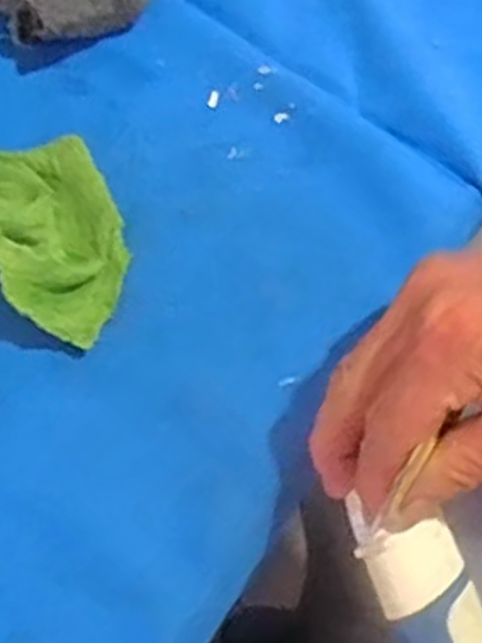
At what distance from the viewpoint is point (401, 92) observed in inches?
17.17

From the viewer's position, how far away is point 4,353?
0.41 metres

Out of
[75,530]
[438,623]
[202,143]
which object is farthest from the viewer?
[202,143]

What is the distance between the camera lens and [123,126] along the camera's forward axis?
45.0 centimetres

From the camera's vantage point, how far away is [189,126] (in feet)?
1.46

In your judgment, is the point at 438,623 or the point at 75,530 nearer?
the point at 438,623

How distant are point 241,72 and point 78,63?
0.08m

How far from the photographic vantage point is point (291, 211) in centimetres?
42.3

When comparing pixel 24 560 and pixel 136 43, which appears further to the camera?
pixel 136 43

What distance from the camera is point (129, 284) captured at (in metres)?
0.42

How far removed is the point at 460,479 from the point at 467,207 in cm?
13.1

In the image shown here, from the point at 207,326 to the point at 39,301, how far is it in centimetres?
6.8

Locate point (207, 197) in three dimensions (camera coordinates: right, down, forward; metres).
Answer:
(-0.014, -0.055, 0.431)

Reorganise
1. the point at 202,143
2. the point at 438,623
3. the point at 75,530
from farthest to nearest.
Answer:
1. the point at 202,143
2. the point at 75,530
3. the point at 438,623

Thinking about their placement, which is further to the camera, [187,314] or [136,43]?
[136,43]

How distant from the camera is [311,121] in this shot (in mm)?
433

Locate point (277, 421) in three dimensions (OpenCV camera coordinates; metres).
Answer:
(0.015, 0.038, 0.386)

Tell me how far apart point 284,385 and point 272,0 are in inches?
7.62

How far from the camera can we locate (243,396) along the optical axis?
1.288 feet

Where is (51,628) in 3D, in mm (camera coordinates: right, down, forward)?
(-67, 109, 371)

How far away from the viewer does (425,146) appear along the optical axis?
16.56 inches

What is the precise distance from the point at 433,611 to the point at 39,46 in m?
0.31

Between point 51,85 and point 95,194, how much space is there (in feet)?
0.24
